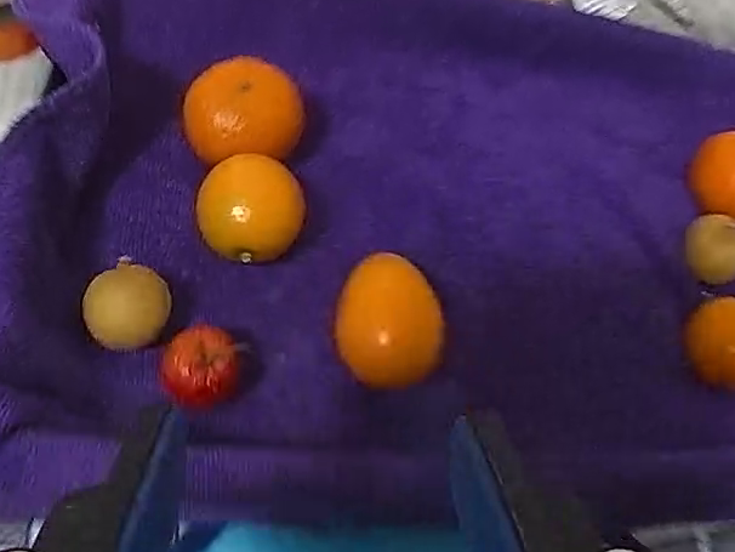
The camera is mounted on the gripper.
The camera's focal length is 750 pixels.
Measure the straight-line distance from the purple towel seen at (x=501, y=142) to the small red fruit seen at (x=205, y=360). Roughly is fine. 0.16 metres.
Please work out how wide the small red fruit seen at (x=205, y=360) is. Roughly is fine. 0.02 metres.
Looking at this photo, what's the depth of the purple towel seen at (x=501, y=142)? Roughly is fine. 0.30 metres.
Which is the more distant of the small red fruit seen at (x=205, y=360) and the orange seen at (x=239, y=109)? The orange.
